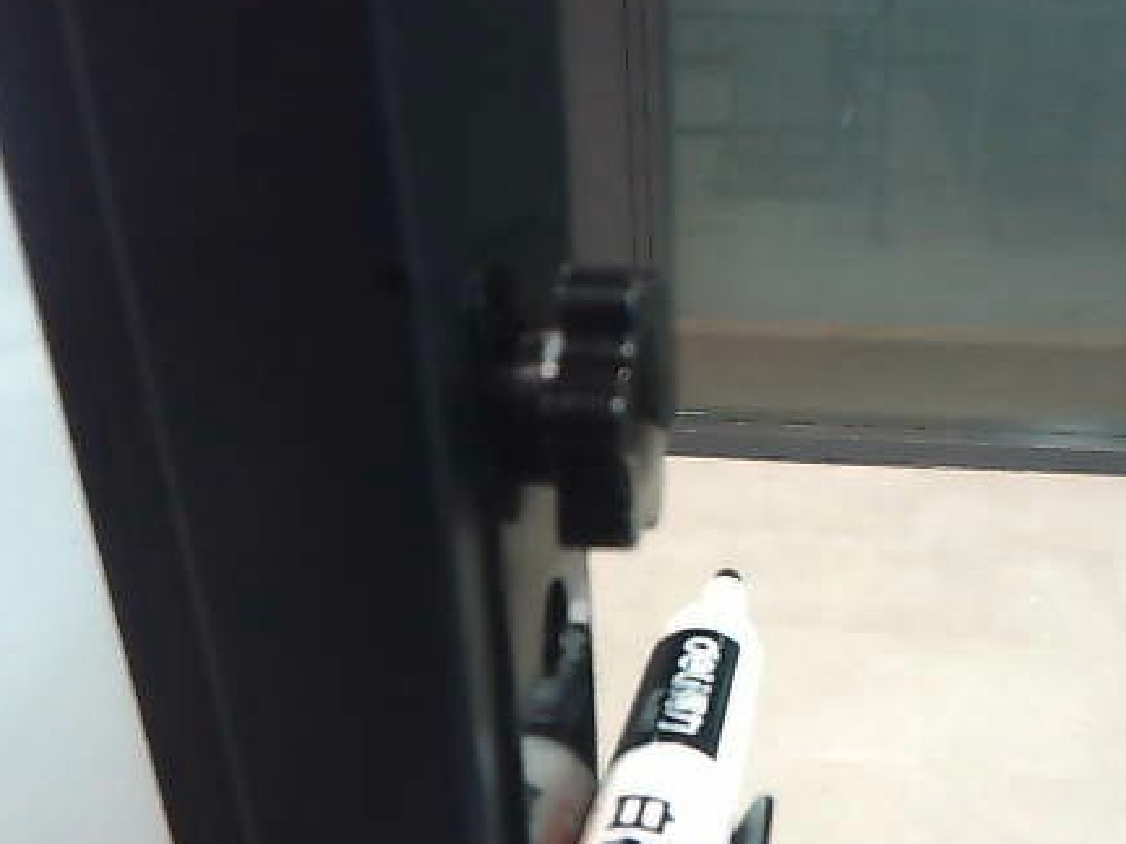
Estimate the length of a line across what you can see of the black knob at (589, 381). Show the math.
Physical size ≈ 2.3 cm
Endpoints: (589, 267), (589, 545)
Apparent size = 545 − 267 = 278 px
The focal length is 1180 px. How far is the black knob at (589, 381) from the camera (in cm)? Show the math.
Depth = focal length × physical size / apparent size = 1180 × 2.3 / 278 = 9.8 cm
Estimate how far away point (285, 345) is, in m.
0.081
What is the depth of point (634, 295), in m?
0.094
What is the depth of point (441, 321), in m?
0.081
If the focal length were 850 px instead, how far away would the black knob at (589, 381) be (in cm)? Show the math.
Depth = focal length × physical size / apparent size = 850 × 2.3 / 278 = 7.0 cm
